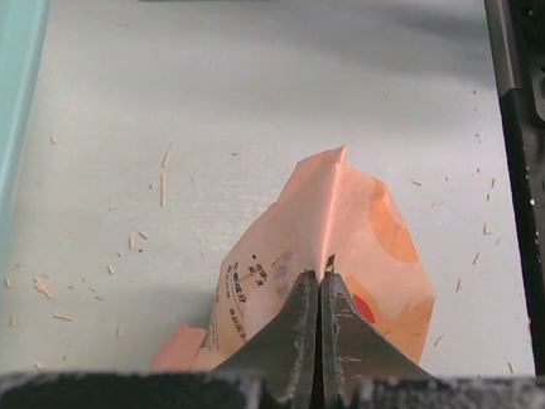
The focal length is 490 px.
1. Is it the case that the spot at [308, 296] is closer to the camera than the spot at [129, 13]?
Yep
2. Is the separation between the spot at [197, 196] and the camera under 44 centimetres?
Yep
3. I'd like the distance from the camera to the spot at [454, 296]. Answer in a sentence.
I'd say 32.7 centimetres.
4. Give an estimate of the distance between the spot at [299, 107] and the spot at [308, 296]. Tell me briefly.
Looks like 24.4 centimetres.
